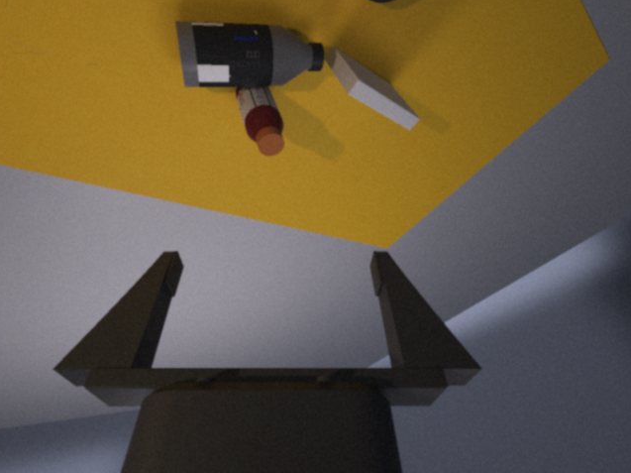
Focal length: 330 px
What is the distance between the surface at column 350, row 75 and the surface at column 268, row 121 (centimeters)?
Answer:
roughly 10.6 cm
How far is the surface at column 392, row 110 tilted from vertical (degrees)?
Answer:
roughly 89°
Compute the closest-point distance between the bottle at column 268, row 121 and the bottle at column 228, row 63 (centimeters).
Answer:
roughly 0.6 cm
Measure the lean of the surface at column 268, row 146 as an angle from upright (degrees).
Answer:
roughly 90°
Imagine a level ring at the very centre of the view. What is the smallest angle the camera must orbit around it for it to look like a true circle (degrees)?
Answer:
roughly 56°
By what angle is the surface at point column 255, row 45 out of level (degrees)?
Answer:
roughly 43°
